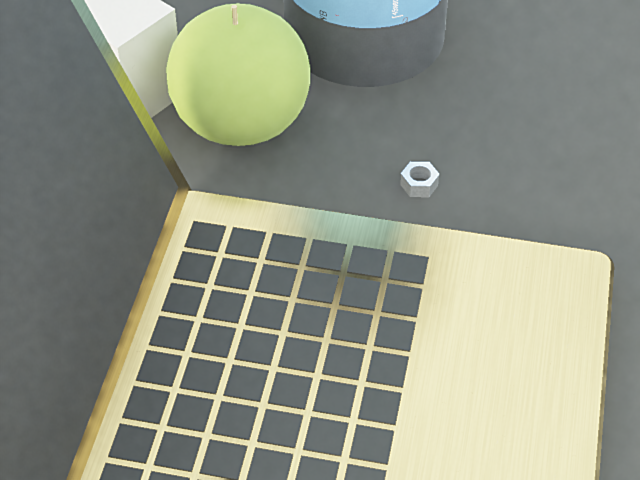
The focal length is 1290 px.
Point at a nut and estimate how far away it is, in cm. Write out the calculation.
Location: (419, 172)
Opposite edges: (401, 179), (438, 179)
Size in pixels = 438 − 401 = 37 px
Real size ≈ 1.8 cm
Distance = focal length × real size ÷ size in pixels = 1290 × 1.8 ÷ 37 = 62.8 cm
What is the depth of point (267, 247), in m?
0.593
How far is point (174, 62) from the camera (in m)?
0.621
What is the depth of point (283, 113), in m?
0.623
